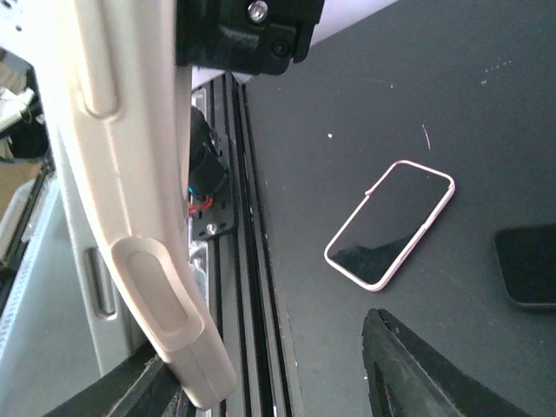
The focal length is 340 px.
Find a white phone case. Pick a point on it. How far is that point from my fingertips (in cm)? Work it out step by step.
Where the fingertips would meet: at (284, 327), depth ≈ 9.6 cm
White phone case: at (371, 287), depth ≈ 33.7 cm
Ahead = object depth - fingertip depth = 33.7 - 9.6 = 24.1 cm
Right of the fingertips ≈ 9.3 cm
Down from the fingertips ≈ 4.4 cm
Distance = √(ahead² + right² + down²) = √(24.1² + 9.3² + 4.4²) = 26.2 cm
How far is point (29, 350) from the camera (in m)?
0.530
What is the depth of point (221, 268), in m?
0.446
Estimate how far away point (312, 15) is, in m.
0.131
